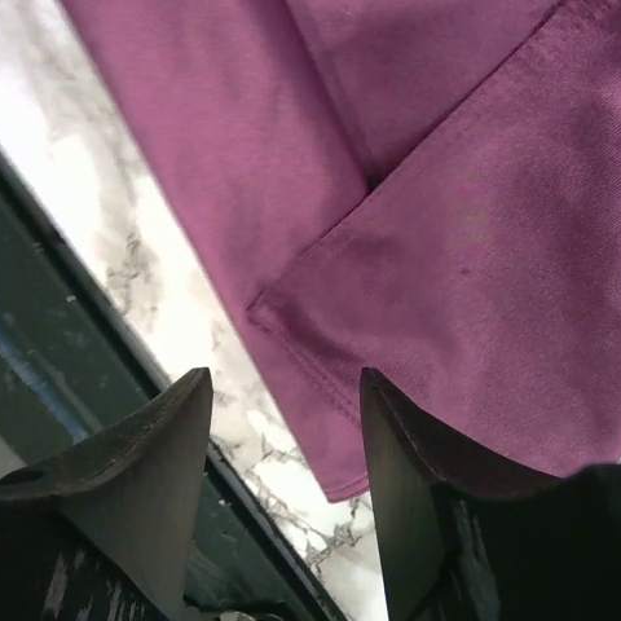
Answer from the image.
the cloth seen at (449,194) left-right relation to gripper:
right
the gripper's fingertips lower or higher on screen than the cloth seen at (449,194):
lower
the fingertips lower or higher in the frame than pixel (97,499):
higher
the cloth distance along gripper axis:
0.04 m
